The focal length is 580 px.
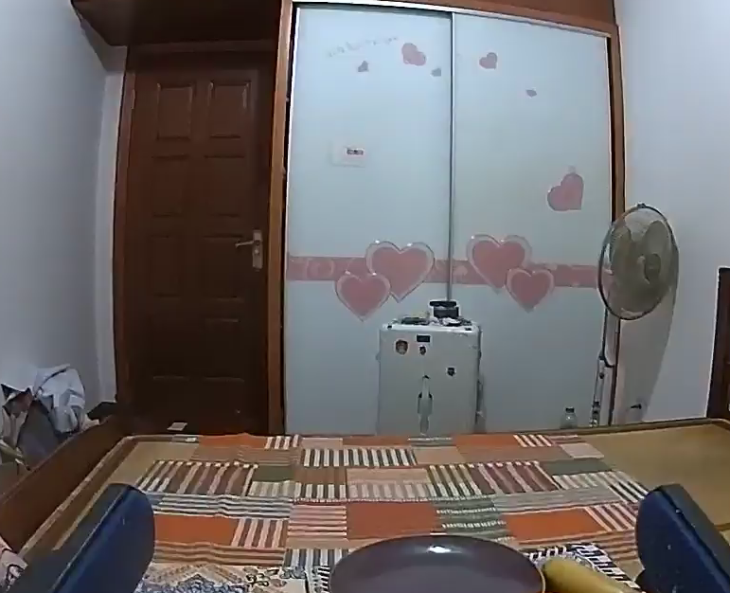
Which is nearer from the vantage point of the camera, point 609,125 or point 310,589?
point 310,589

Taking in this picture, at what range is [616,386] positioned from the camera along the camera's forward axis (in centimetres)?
223.0

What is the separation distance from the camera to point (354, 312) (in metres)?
2.427

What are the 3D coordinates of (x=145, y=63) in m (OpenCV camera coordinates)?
(-1.224, -1.290, 2.884)

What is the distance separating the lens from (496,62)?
241.3 centimetres

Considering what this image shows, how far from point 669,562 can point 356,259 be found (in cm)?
234.2

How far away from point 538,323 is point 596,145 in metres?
0.869

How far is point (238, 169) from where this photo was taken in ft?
9.626

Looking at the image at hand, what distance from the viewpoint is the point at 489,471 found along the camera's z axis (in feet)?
4.387

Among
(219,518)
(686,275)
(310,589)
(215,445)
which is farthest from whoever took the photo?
(686,275)

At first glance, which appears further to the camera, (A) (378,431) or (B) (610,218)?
(B) (610,218)

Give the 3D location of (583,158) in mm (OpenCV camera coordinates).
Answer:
(983, -634, 2460)

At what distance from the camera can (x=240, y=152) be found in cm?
293.2

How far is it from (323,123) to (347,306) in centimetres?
77.9

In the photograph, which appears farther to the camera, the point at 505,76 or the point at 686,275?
the point at 505,76

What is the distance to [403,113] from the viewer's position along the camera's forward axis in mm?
2403

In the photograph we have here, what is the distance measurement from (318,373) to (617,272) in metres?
1.265

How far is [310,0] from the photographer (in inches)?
91.04

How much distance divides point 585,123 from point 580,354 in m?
1.060

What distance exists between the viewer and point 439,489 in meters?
1.222

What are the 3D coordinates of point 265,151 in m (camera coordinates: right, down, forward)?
(-0.519, -0.756, 2.937)

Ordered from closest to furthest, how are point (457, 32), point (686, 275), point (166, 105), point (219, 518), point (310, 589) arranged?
point (310, 589) → point (219, 518) → point (686, 275) → point (457, 32) → point (166, 105)

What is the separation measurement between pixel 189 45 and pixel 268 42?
0.441 metres
